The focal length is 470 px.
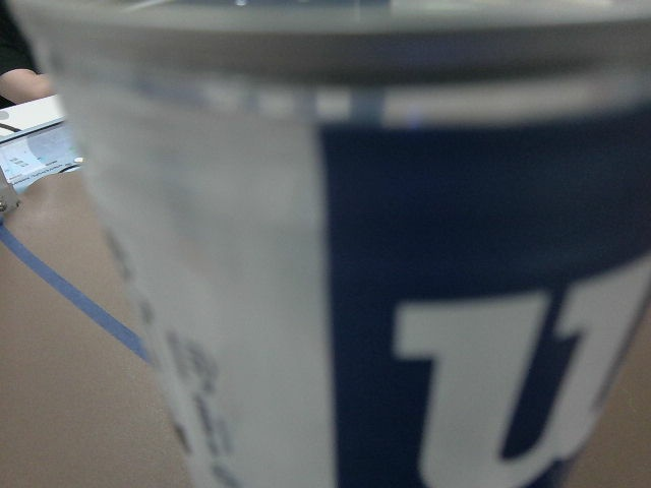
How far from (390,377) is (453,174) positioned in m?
0.06

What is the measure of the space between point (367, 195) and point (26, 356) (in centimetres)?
27.2

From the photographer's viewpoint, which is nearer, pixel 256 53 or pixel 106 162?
pixel 256 53

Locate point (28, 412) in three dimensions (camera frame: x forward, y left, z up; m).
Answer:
(0.263, 0.166, -0.093)

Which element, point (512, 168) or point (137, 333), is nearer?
point (512, 168)

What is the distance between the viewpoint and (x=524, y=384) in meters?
0.16

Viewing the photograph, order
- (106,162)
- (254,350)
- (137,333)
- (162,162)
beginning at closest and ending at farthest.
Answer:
(254,350) < (162,162) < (106,162) < (137,333)

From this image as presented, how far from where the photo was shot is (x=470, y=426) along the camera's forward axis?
146 mm

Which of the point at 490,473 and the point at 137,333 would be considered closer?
the point at 490,473

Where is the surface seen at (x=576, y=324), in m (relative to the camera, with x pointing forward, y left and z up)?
(0.169, -0.090, -0.028)

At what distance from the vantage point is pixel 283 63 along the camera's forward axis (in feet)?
0.52

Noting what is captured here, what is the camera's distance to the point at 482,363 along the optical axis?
14.4 centimetres

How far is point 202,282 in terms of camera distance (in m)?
0.15

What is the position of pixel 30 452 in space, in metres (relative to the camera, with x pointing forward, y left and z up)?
(0.243, 0.153, -0.107)

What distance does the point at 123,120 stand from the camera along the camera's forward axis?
0.18 meters

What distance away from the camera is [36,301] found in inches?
13.41

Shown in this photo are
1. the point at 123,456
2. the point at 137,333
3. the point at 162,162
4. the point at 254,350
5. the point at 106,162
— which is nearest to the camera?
the point at 254,350

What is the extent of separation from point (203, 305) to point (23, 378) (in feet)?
0.66

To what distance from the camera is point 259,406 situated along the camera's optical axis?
0.14 meters

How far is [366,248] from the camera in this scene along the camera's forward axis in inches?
5.18

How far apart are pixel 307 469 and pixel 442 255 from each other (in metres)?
0.08

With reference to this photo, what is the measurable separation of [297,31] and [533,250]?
0.11 metres

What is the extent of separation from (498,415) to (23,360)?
0.28 metres
